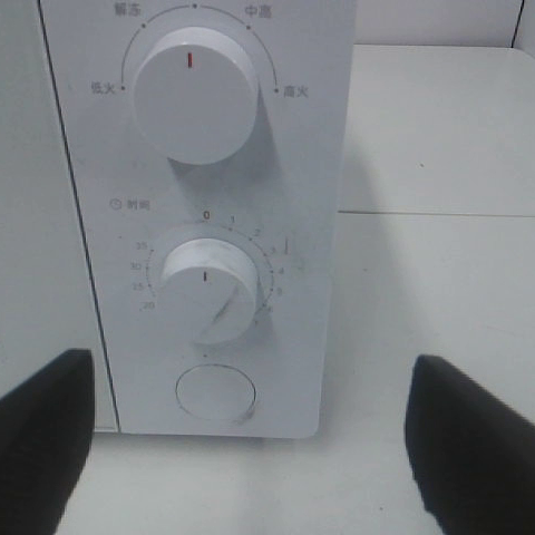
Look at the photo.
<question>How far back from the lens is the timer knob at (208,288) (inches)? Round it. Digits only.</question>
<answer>8</answer>
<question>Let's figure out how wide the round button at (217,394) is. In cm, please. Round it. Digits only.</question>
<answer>3</answer>
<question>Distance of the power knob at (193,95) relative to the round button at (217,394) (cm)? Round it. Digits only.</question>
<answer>14</answer>
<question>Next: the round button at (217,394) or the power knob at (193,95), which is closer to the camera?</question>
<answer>power knob</answer>
